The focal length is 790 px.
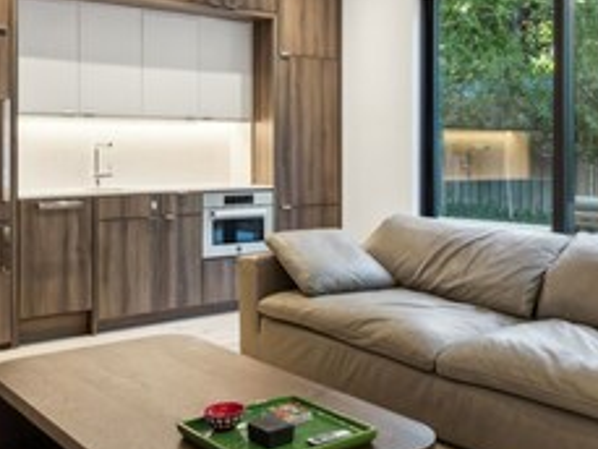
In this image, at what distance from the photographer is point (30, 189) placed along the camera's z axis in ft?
17.1

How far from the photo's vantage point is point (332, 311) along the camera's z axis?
3708 mm

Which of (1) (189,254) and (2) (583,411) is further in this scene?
(1) (189,254)

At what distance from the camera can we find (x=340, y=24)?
6151 mm

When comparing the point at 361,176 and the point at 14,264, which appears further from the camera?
the point at 361,176

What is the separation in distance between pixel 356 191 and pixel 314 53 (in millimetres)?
1112

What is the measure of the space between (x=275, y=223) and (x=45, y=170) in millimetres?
1629

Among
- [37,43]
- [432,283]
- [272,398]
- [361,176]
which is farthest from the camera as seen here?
[361,176]

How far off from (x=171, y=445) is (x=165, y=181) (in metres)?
3.71

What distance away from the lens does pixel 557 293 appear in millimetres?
3438

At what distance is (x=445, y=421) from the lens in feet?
10.3

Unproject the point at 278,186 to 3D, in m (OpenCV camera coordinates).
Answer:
(-0.14, -0.29, 5.86)

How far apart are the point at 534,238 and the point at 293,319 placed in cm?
123

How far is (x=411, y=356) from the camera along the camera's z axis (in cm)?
329

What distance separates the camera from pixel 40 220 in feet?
15.9

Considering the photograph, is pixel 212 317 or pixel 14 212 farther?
pixel 212 317

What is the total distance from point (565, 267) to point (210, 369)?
1615mm

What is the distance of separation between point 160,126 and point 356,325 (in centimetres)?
278

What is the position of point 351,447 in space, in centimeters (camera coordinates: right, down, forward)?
(15, 60, 219)

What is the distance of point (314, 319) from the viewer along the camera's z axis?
3.76 meters

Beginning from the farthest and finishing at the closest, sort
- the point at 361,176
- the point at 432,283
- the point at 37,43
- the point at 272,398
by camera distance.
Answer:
the point at 361,176 → the point at 37,43 → the point at 432,283 → the point at 272,398

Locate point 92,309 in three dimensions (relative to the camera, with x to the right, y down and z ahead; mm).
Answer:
(-1278, 515, 5120)

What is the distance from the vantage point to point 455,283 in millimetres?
3935
